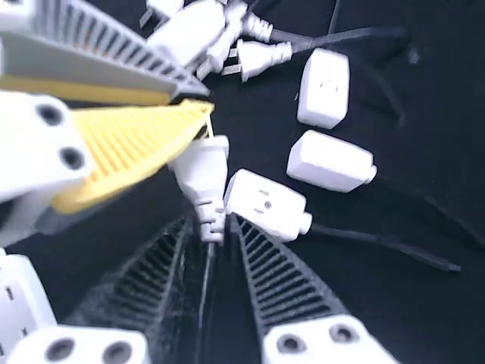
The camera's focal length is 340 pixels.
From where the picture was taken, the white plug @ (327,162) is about 21.2 centimetres away.
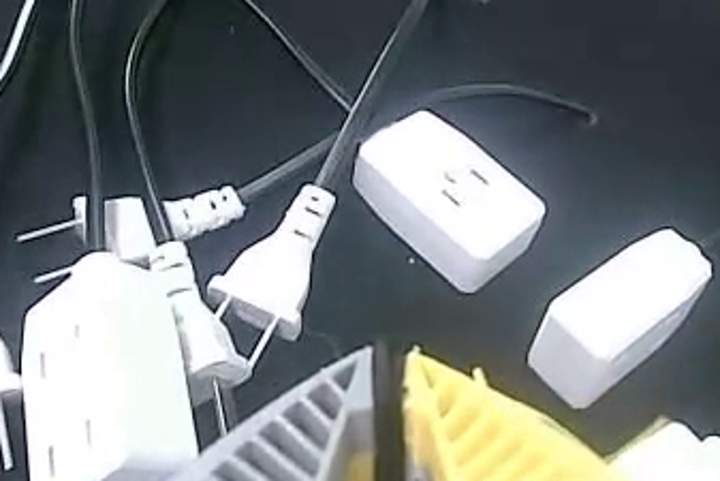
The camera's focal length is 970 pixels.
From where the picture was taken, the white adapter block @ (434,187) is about 25.8 centimetres away.
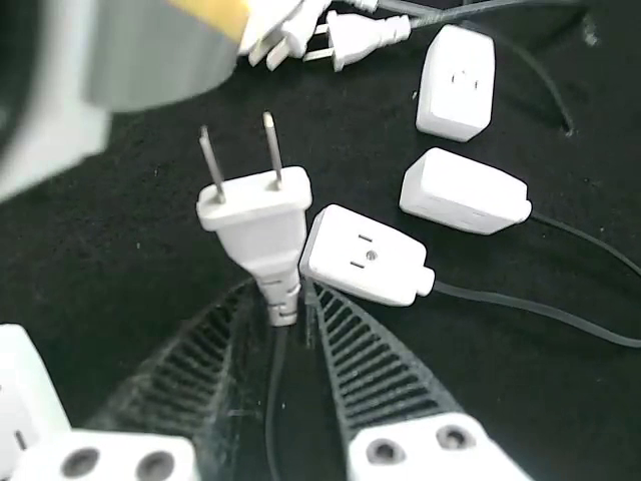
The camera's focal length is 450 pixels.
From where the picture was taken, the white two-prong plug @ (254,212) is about 10.4 centimetres away.
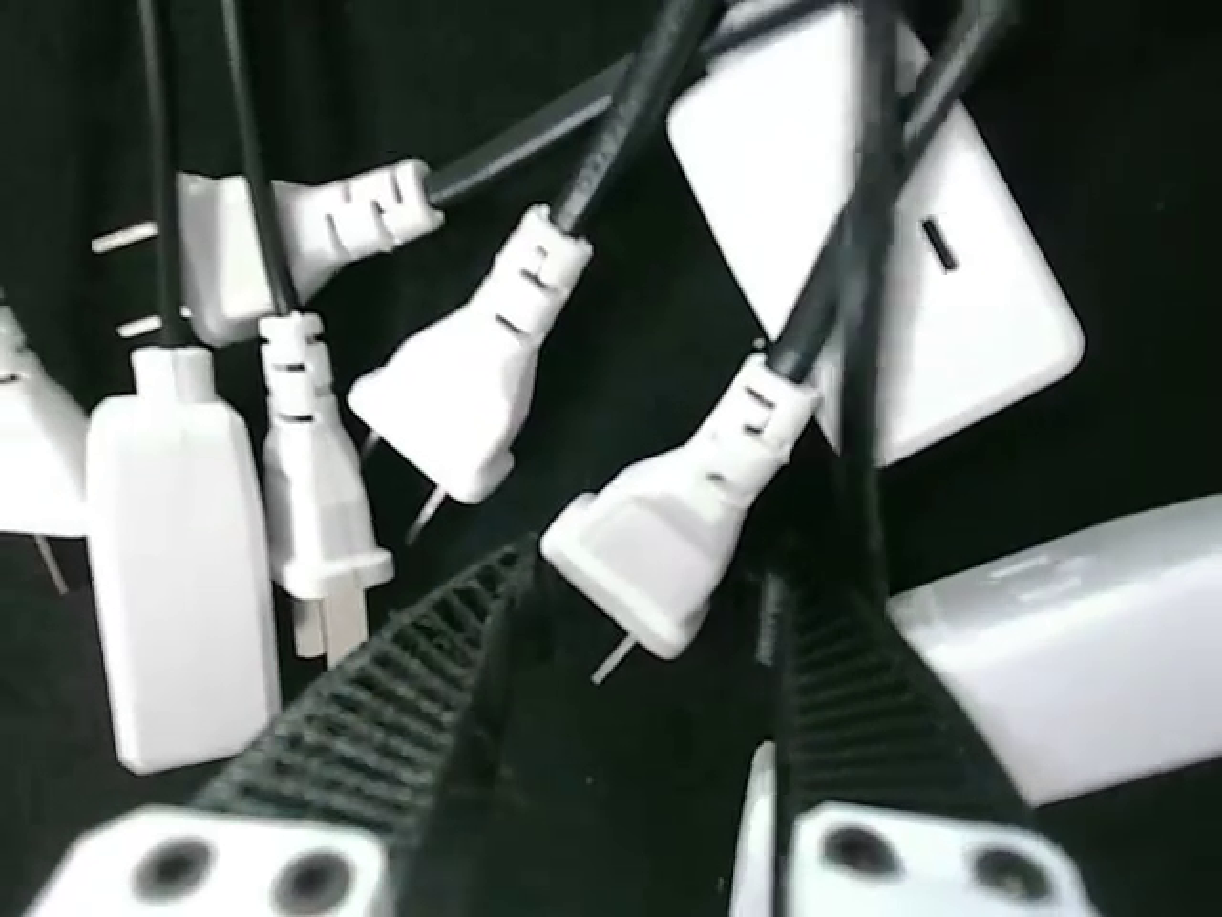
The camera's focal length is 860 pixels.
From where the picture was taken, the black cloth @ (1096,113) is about 10.8 centimetres away.
